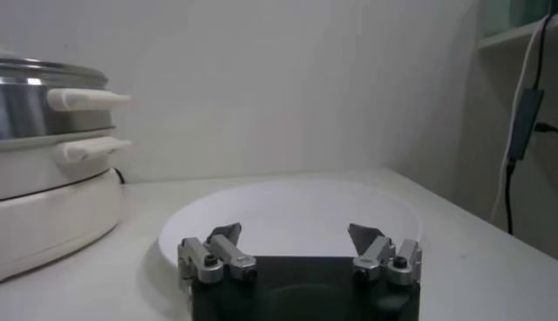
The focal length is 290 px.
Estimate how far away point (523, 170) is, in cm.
81.2
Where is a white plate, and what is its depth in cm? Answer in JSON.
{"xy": [295, 214], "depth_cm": 45.0}
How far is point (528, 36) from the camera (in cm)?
61.9
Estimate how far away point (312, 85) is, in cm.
69.7
